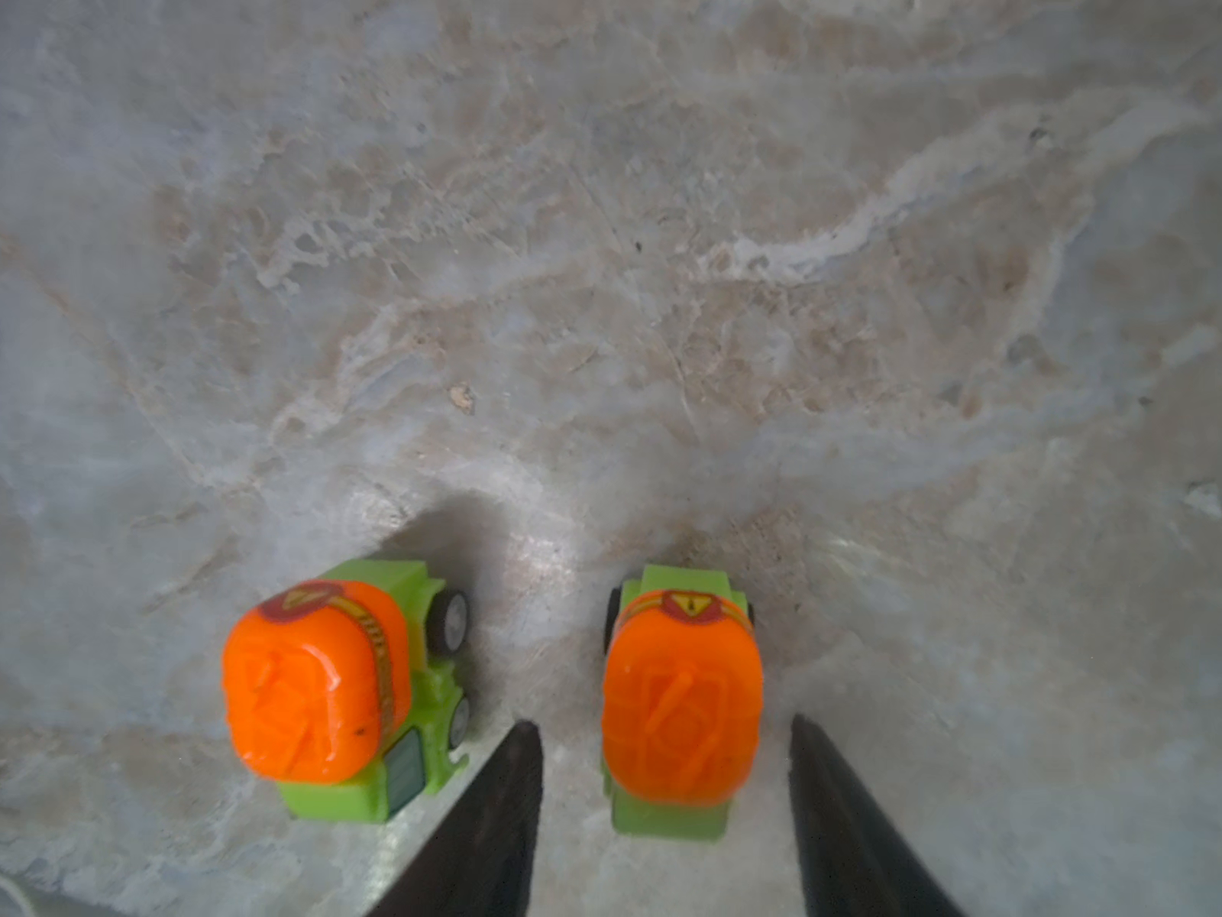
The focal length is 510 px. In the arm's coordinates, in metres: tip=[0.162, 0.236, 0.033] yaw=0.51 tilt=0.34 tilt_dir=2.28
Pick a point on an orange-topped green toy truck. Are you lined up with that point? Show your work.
Orange-topped green toy truck: pixel (344, 698)
Going straight down, the gripper lands at: (659, 751)
Error right in the picture ≈ -0.049 m
Error up in the picture ≈ 0.016 m
Picture right, in the arm's axes = (cos(yaw), sin(yaw)) = (cos(0.51), sin(0.51)) = (0.873, 0.488)
Picture up, in the arm's axes = (-sin(yaw), cos(yaw)) = (-0.488, 0.873)
Move = error right * picture right + error up * picture up = -0.049 * (0.873, 0.488) + 0.016 * (-0.488, 0.873) = (-0.051, -0.010) m
Goal = tip + move = (0.162, 0.236) + (-0.051, -0.010) = (0.111, 0.226) m
Length of the move = sqrt((-0.051)^2 + (-0.010)^2) = 0.052 m
Lined up (within 0.02 m)? 0.052 >= 0.02, so no
